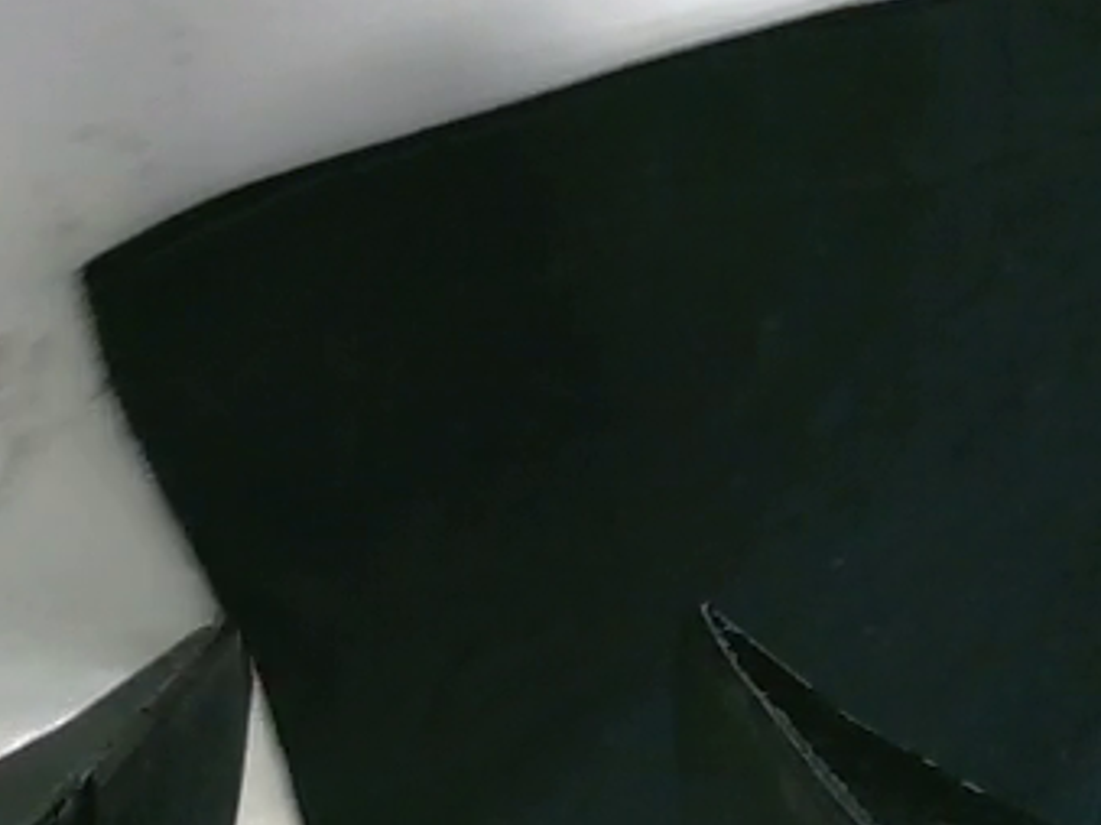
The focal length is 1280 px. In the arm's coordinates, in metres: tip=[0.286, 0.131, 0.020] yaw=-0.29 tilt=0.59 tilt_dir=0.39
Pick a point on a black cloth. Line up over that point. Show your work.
Black cloth: pixel (1005, 326)
Where the gripper would land: (399, 592)
Offset right in the image ≈ 0.099 m
Offset up in the image ≈ 0.017 m
Image right, in the arm's axes = (cos(yaw), sin(yaw)) = (cos(-0.29), sin(-0.29)) = (0.958, -0.286)
Image up, in the arm's axes = (-sin(yaw), cos(yaw)) = (0.286, 0.958)
Move = offset right × image right + offset up × image up = 0.099 × (0.958, -0.286) + 0.017 × (0.286, 0.958) = (0.100, -0.012) m
Target = tip + move = (0.286, 0.131) + (0.100, -0.012) = (0.386, 0.119) m
Distance to move = √(0.100² + (-0.012)²) = 0.101 m
Lined up already (within 0.02 m)? 0.101 ≥ 0.02, so no
